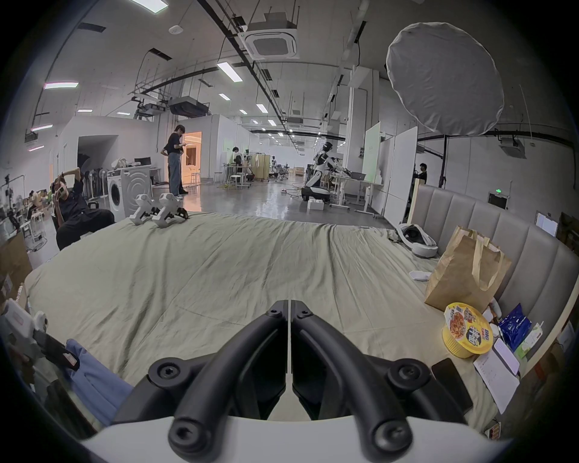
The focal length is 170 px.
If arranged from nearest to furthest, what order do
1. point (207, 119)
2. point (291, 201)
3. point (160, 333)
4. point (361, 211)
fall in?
point (160, 333)
point (361, 211)
point (291, 201)
point (207, 119)

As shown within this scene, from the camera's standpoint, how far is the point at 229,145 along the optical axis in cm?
662.3

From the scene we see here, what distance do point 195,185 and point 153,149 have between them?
2824mm

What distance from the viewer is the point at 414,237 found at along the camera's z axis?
0.828m

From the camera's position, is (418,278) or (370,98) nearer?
(418,278)

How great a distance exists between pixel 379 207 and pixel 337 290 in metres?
3.721

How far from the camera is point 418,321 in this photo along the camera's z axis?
0.333m

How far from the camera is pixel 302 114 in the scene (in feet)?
20.954

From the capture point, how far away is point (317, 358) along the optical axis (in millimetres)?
63

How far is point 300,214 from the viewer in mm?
3148

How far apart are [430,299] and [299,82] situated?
7.612m

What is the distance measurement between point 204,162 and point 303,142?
422.7 cm

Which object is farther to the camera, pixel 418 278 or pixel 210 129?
pixel 210 129

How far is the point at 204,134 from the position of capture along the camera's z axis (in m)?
5.912

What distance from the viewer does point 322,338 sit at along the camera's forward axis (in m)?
0.066

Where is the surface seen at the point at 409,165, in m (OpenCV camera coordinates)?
(1.903, -1.052, 2.178)

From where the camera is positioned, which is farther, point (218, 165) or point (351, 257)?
point (218, 165)

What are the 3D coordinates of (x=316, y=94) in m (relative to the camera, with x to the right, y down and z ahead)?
(1.117, -5.662, 5.526)

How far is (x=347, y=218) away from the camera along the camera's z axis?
318.6 centimetres

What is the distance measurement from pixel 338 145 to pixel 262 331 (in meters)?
7.625

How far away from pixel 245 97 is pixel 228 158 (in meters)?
2.799

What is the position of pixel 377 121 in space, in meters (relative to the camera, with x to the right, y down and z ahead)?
(3.126, -3.907, 4.764)

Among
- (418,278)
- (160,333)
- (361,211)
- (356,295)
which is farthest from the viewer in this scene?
(361,211)
